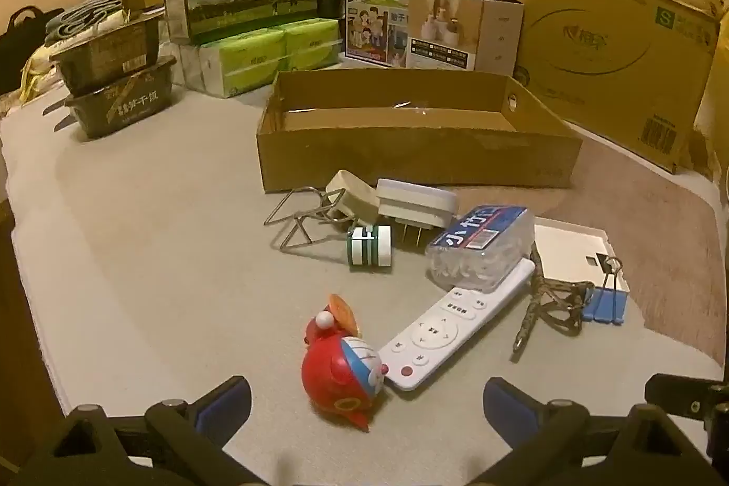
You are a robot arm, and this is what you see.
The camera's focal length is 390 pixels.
> Fingers open to 0.065 m. Is the green-striped white roll at [371, 247] narrow enough for them?
Yes
> Across the image, toward the white remote at [452, 326], which way does the red cartoon-cat toy at [341, 373] need to go? Left or right?
Right
> Which side is the large cardboard box at [613, 53] on compared to the open shallow cardboard box at [415, 155] in the image, right or left?
Right
> Taking the green-striped white roll at [371, 247] as reference, does the large cardboard box at [613, 53] lie to the right or left of it in the picture?
Right
